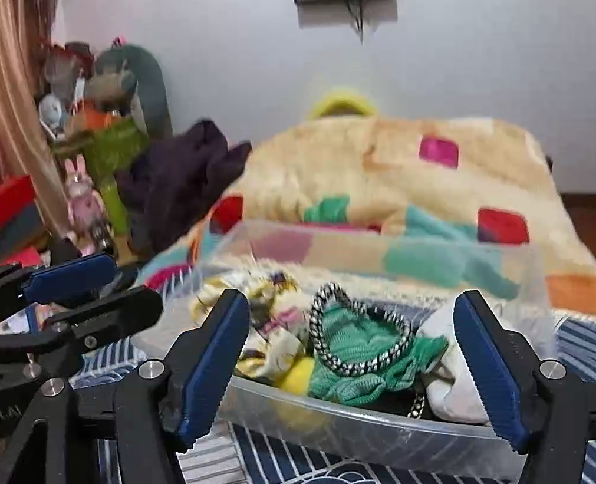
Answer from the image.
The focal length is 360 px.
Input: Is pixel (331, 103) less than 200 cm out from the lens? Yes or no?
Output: yes
